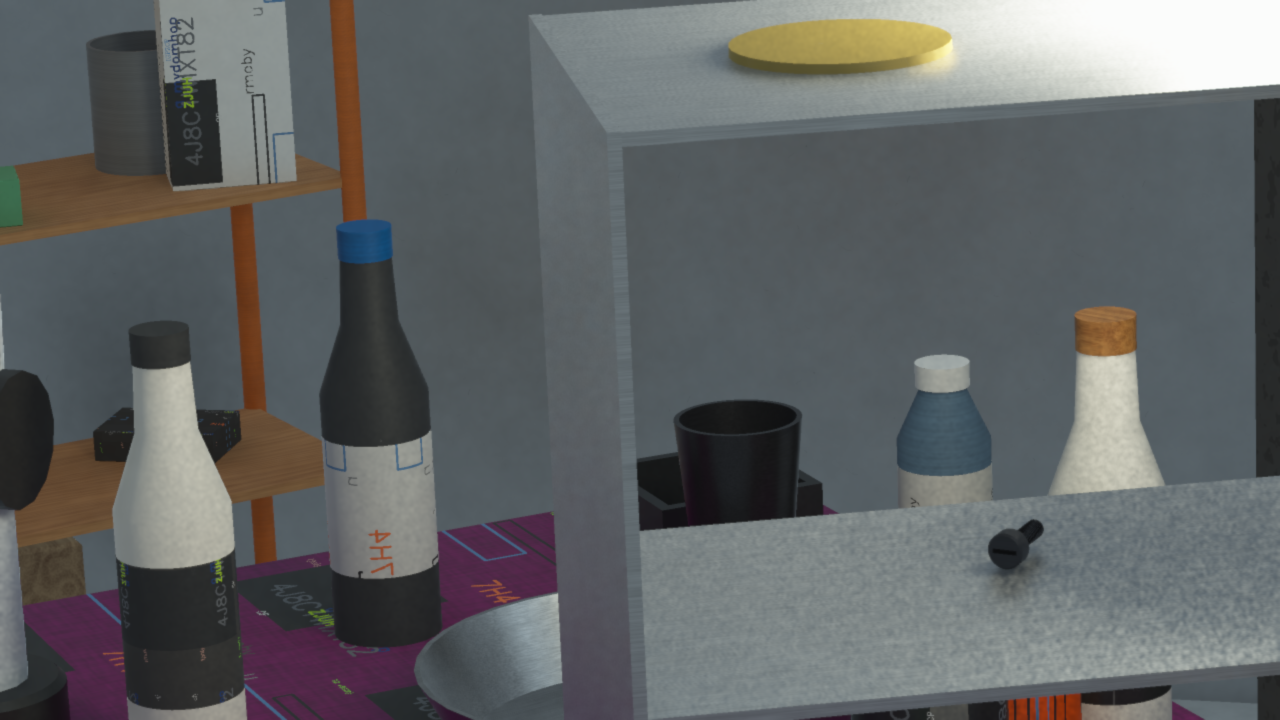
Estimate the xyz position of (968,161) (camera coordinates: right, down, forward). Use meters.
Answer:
(0.359, -0.217, 4.799)

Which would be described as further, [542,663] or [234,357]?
[234,357]

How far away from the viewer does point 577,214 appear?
1.669 metres

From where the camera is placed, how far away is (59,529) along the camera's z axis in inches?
130.90

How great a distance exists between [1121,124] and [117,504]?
2.682 meters

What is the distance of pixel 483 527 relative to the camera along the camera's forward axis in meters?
2.610

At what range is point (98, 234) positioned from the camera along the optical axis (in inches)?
200.63

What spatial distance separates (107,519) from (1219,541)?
167.6 cm

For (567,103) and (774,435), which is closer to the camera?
(567,103)

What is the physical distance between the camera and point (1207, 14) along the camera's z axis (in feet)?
5.654

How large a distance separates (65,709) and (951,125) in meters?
2.630

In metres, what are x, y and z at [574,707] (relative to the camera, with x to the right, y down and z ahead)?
(-0.027, 0.144, 1.818)

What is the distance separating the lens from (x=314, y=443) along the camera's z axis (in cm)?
351.6

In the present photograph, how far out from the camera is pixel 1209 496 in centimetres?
185.6

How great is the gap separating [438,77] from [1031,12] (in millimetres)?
3219

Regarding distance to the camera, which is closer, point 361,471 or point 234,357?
point 361,471

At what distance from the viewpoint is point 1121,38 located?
66.36 inches
